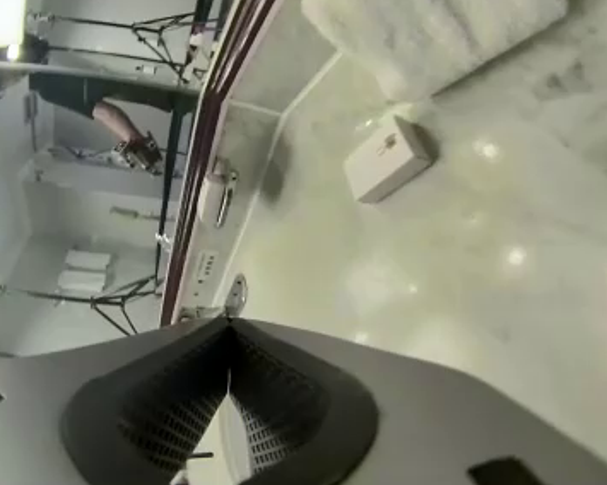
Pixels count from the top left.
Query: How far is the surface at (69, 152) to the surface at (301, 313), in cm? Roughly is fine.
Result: 268 centimeters.
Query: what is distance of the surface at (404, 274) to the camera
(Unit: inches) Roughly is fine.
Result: 8 inches.
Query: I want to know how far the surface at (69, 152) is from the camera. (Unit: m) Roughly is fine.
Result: 1.66 meters.
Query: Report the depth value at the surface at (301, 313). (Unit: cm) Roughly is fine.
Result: 33 centimeters.
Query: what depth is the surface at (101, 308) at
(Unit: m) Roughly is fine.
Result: 1.53 meters.
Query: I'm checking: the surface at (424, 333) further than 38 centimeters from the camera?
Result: No.
